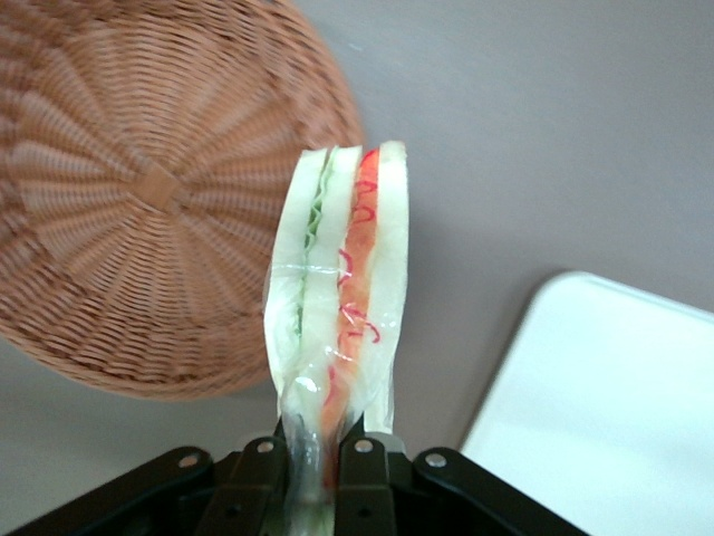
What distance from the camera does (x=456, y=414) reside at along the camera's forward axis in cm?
37.4

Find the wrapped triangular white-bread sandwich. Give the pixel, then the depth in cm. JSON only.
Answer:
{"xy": [339, 296], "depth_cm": 14.3}

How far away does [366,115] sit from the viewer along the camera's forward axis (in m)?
0.304

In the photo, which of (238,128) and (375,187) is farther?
(238,128)

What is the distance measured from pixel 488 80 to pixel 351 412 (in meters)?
0.258

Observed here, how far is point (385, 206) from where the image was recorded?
161mm

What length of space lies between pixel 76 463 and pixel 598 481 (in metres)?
0.479

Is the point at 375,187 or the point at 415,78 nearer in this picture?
the point at 375,187

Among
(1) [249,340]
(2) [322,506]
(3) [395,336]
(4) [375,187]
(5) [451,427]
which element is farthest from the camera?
(5) [451,427]

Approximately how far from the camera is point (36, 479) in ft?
1.313

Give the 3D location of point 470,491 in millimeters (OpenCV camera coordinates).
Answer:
(25, 49, 96)

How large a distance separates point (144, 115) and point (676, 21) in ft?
1.190

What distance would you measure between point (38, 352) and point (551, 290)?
0.381m

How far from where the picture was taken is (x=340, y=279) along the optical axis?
5.73 inches

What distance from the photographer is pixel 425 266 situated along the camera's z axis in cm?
33.7

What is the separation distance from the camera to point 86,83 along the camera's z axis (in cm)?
29.2

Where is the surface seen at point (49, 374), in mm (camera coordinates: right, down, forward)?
(-266, 86, 369)

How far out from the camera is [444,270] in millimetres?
337
